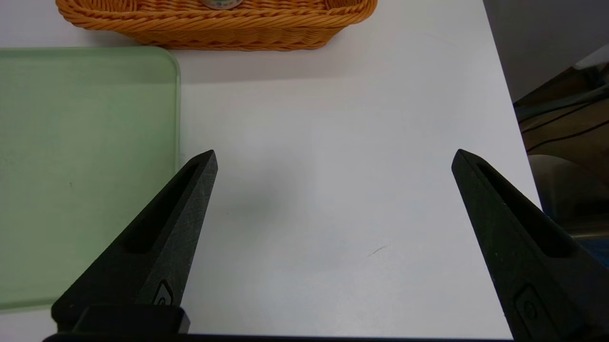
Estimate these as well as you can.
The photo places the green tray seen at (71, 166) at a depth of 12.4 in.
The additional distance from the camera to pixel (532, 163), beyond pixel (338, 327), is 37.3 in.
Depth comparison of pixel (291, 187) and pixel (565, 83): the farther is pixel (565, 83).
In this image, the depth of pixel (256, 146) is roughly 13.4 in.
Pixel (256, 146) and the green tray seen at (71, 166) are 7.5 in apart.
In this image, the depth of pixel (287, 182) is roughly 13.1 in.
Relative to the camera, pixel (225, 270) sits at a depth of 11.9 in.
